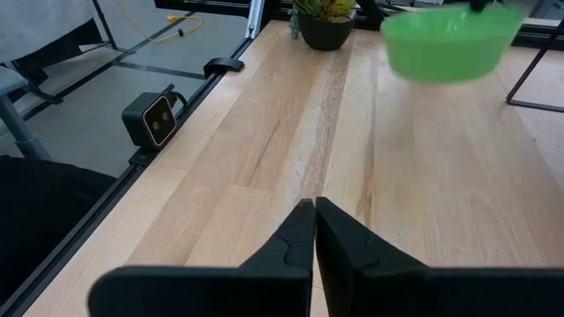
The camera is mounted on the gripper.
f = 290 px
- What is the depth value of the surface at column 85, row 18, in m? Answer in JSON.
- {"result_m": 1.915}
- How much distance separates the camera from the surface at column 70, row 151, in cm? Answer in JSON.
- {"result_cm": 137.4}
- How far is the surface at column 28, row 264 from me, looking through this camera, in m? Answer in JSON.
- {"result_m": 0.264}
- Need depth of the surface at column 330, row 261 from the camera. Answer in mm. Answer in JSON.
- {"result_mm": 80}
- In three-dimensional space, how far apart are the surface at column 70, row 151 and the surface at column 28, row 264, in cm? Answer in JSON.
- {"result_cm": 136.7}
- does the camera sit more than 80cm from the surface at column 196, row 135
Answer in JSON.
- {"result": false}
